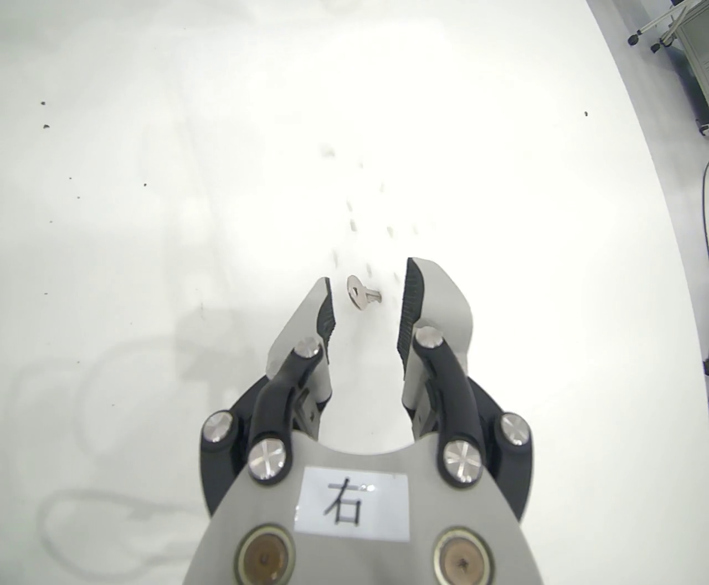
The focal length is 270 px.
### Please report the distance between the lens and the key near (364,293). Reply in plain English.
From the lens, the key near (364,293) is about 161 mm away.

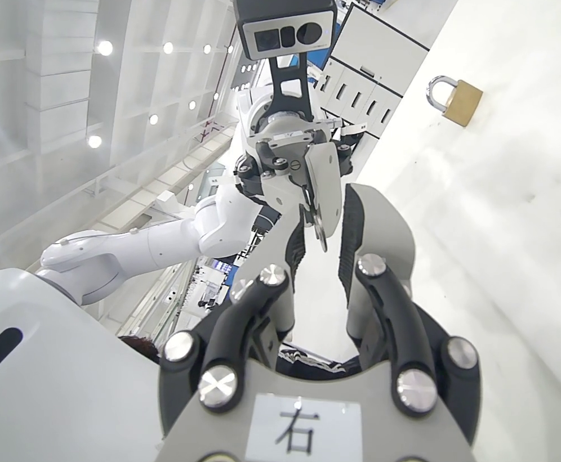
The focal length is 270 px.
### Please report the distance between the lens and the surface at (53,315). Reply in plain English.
From the lens, the surface at (53,315) is about 414 mm away.

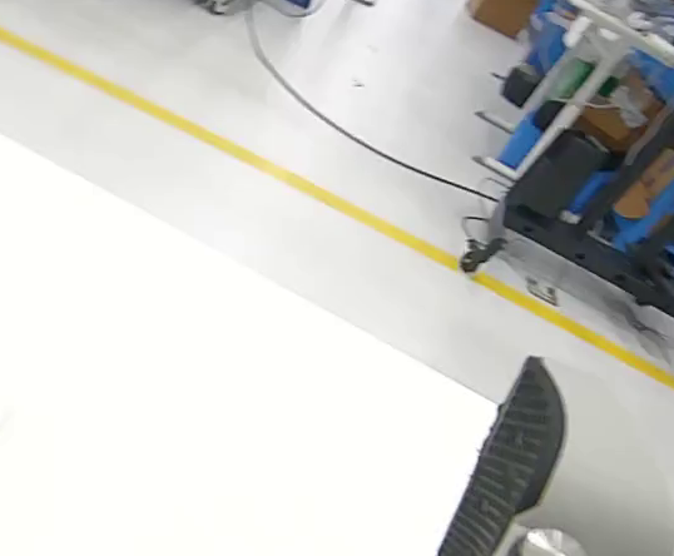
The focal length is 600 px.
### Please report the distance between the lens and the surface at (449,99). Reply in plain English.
From the lens, the surface at (449,99) is about 3427 mm away.

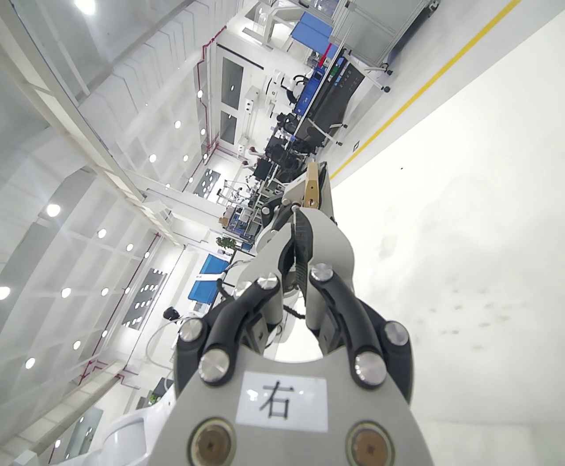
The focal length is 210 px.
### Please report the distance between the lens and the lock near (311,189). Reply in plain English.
From the lens, the lock near (311,189) is about 179 mm away.

